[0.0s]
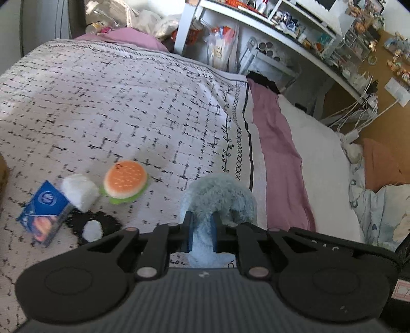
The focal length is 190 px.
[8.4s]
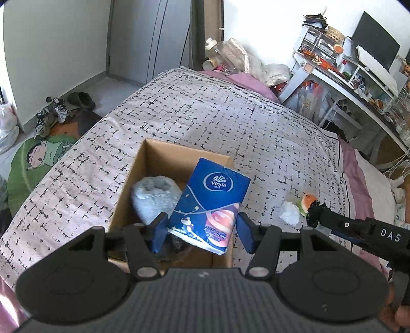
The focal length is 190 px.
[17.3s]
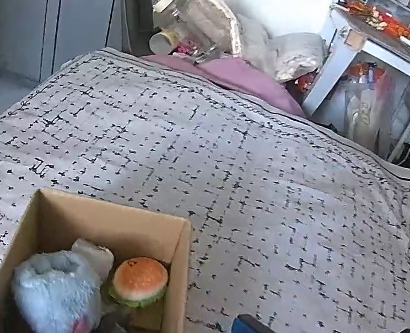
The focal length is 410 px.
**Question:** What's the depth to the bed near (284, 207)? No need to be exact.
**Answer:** Maybe 60 cm.

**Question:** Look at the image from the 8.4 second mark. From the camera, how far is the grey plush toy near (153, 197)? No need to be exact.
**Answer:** About 25 cm from the camera.

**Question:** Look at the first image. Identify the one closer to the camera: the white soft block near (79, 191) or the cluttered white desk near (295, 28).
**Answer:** The white soft block is closest.

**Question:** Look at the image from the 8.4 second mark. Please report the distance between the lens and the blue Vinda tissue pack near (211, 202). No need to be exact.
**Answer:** Depth: 14 cm.

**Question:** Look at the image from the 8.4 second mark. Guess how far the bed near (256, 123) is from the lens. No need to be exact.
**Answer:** It's about 58 cm away.

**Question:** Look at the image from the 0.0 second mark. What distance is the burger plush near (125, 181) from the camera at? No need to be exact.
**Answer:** That's 22 cm.

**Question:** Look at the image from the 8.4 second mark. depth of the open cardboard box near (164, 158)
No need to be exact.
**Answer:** I'd estimate 33 cm.

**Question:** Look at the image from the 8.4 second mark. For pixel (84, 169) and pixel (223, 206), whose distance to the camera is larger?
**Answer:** Probably pixel (84, 169).

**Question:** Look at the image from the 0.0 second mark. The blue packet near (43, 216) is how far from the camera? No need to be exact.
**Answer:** I'd estimate 16 cm.

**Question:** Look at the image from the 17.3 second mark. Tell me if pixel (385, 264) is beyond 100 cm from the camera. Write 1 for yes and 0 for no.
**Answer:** 0

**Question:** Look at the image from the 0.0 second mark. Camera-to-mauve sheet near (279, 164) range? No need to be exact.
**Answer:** Depth: 37 cm.

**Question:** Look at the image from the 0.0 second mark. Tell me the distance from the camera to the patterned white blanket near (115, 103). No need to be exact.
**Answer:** That's 32 cm.

